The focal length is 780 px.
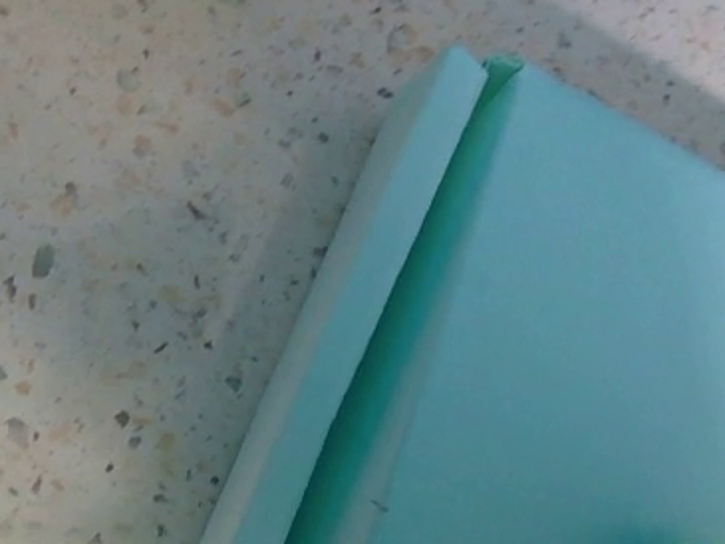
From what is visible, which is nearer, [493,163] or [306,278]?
[493,163]

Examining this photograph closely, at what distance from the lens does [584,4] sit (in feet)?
0.498

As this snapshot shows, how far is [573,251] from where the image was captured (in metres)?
0.103

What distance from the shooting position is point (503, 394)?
3.86 inches

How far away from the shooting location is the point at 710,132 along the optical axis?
6.27 inches

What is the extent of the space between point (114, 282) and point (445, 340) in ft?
0.202

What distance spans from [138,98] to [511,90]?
0.208 ft

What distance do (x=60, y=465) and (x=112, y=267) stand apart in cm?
3.5

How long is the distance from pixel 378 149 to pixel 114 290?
0.050 meters

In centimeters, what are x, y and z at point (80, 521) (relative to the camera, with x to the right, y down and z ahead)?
(-4.8, 4.2, 12.6)

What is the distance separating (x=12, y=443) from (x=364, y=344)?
6.5 cm

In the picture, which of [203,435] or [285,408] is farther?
[203,435]

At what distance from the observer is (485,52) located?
0.146 meters

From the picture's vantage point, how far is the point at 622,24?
0.154 m

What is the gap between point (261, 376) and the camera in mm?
135

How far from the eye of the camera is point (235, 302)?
0.438 ft

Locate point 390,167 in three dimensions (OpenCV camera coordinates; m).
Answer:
(0.004, -0.014, 0.104)

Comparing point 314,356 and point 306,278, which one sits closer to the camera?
point 314,356

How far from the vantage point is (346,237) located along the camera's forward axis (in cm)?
11.8

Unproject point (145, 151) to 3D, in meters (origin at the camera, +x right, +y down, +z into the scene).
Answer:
(-0.037, -0.020, 0.129)

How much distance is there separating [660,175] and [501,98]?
25 millimetres
